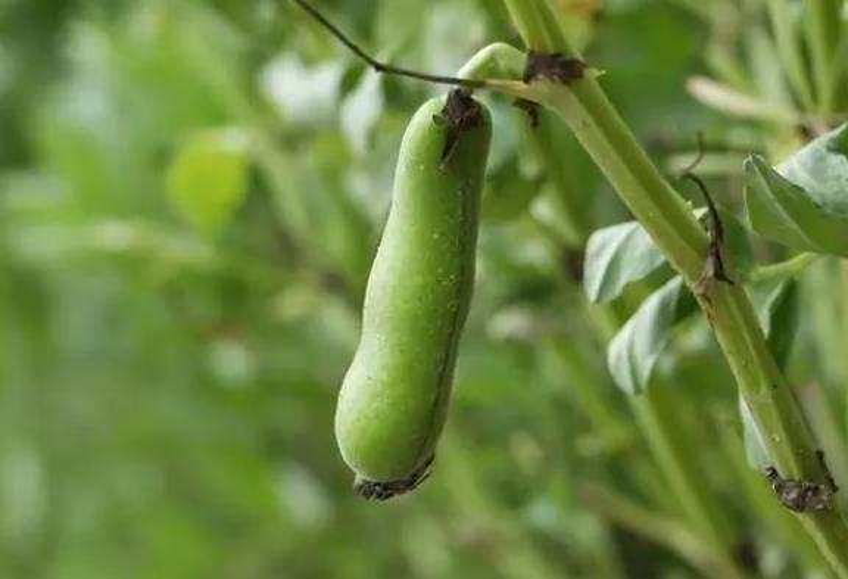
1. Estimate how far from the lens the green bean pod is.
Depth: 54.8 centimetres.
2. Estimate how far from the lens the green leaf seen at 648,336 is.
Depth: 62.4 centimetres.
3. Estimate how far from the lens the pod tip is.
Depth: 56.1 centimetres.
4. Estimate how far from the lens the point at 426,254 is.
Depth: 55.0 centimetres.
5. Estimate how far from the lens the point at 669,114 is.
Depth: 82.7 centimetres.
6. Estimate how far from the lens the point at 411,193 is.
Depth: 55.7 centimetres.
